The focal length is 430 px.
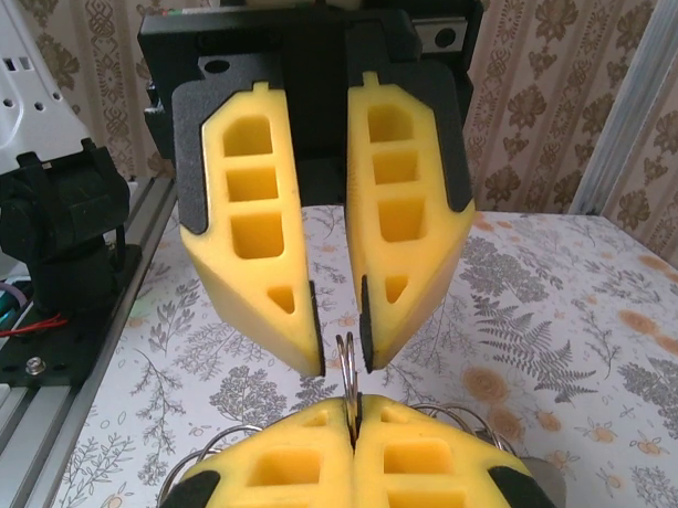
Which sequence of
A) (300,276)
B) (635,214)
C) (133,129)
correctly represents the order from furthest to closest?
(635,214) > (133,129) > (300,276)

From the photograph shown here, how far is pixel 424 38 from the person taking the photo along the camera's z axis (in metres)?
0.13

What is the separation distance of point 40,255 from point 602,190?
33.43 inches

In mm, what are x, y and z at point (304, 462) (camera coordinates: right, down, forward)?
(-6, 35, 72)

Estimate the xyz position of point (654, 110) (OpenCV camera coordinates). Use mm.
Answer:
(515, -234, 689)

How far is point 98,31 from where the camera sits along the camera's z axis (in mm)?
567

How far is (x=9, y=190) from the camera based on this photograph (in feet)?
1.03

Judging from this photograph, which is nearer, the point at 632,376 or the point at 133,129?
the point at 632,376

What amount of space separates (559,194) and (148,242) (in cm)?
71.2

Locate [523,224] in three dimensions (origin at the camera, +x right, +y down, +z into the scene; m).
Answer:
(0.293, -0.046, 0.677)

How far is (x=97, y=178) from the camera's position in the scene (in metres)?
0.35

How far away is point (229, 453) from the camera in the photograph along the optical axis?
2.74 inches

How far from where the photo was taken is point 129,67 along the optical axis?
59.5 centimetres

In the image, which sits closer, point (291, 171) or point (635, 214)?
point (291, 171)

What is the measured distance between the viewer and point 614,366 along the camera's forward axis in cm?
41.6

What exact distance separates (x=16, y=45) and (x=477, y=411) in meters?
0.44

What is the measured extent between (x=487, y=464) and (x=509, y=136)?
2.473 feet

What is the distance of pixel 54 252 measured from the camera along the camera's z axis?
13.14 inches

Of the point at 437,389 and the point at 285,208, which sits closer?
the point at 285,208

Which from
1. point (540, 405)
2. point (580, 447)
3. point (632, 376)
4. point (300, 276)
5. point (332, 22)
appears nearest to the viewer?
point (300, 276)

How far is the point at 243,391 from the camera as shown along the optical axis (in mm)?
349

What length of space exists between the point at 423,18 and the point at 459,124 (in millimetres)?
48

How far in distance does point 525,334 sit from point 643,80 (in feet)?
1.72
